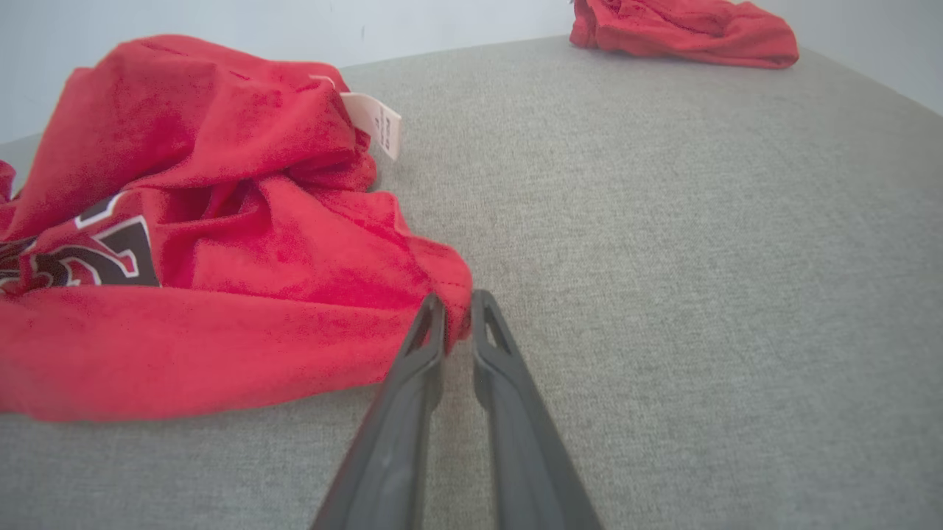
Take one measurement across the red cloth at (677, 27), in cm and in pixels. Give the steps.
True size ≈ 16.2 cm
Opposite edges: (576, 19), (794, 38)
Size in the image = √((794 − 576)² + (38 − 19)²) = 219 px
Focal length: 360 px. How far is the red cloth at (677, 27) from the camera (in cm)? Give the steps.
Depth = focal length × true size ÷ size in the image = 360 × 16.2 ÷ 219 = 26.6 cm
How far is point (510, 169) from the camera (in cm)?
19.2
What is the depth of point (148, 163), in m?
0.160
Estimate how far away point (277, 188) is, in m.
0.150
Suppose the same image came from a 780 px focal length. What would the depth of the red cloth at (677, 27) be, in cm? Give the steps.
Depth = focal length × true size ÷ size in the image = 780 × 16.2 ÷ 219 = 57.7 cm
